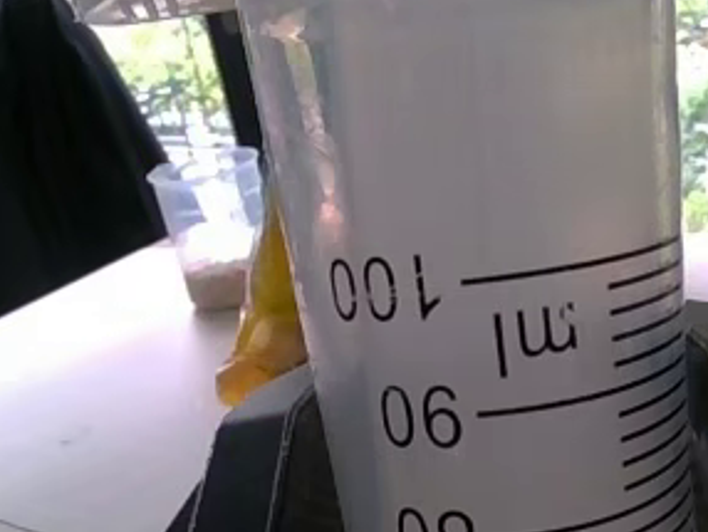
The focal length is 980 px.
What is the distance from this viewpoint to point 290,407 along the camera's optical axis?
0.279 feet

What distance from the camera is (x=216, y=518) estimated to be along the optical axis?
0.238 ft

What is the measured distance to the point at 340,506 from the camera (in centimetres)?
8.4

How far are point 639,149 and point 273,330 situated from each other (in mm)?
453

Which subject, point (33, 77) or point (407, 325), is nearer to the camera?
point (407, 325)

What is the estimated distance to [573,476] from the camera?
0.07 m

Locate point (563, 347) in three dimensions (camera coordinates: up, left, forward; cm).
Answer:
(-0.6, -1.6, 7.3)

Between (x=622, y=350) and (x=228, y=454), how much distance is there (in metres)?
0.03

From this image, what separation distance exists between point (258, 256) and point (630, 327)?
1.552 feet

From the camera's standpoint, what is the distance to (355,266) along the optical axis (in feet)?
0.25

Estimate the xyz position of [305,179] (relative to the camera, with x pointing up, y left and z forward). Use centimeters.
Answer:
(0.7, 0.4, 7.8)

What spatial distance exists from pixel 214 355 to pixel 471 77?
49.6cm

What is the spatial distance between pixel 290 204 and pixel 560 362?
0.082ft

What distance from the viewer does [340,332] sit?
0.08 meters

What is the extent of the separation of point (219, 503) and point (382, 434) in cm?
1.4

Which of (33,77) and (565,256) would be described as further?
(33,77)

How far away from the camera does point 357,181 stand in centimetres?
7.5

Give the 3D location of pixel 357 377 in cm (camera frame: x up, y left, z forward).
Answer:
(-0.9, 0.0, 7.8)

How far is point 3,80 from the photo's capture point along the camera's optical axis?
99.8cm

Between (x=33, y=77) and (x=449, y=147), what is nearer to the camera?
(x=449, y=147)

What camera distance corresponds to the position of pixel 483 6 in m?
0.07
